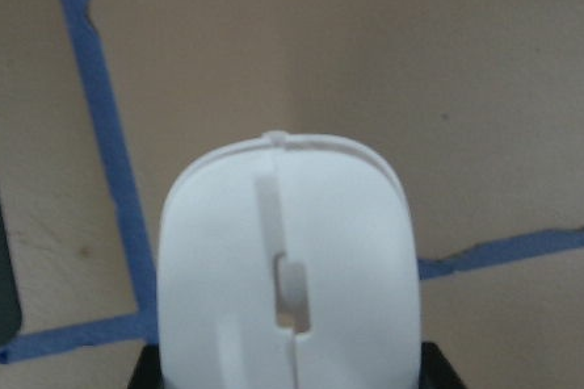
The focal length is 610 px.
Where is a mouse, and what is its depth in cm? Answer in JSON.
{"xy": [290, 308], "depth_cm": 13.5}
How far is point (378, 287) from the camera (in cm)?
13.5
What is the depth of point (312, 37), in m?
0.215
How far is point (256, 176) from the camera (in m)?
0.134
